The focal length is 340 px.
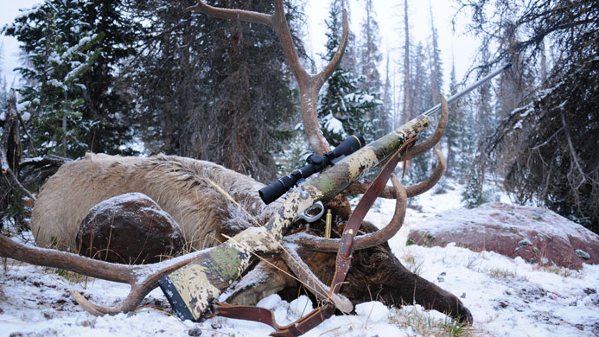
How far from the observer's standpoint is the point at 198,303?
1541 mm

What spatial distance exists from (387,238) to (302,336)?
0.69 meters

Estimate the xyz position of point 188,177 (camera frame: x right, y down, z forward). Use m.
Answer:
(-1.03, 0.08, 3.17)

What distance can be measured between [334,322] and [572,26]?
761 cm

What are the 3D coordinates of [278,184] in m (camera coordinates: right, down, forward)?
(-0.13, 0.10, 2.06)

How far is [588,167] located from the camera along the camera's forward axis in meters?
6.68

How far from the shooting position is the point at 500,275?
3.66m

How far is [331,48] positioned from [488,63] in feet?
18.4

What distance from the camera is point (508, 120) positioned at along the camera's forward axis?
7.25 meters

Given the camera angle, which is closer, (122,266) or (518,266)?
(122,266)

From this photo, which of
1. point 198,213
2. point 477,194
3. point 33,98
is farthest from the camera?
point 477,194

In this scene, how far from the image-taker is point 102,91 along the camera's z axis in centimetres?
822

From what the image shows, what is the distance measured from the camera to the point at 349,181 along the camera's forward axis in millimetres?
2149

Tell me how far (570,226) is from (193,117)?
739cm

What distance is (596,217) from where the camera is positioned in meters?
6.73

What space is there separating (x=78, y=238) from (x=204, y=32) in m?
5.95

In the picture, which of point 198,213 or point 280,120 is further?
point 280,120

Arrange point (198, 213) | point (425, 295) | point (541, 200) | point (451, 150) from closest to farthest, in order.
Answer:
1. point (425, 295)
2. point (198, 213)
3. point (541, 200)
4. point (451, 150)

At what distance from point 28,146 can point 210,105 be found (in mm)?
3329

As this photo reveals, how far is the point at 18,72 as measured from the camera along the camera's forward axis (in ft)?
27.6

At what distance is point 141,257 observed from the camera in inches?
96.6

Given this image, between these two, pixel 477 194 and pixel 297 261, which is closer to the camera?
pixel 297 261

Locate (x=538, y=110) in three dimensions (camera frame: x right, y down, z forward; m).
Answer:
(5.01, -1.23, 7.12)
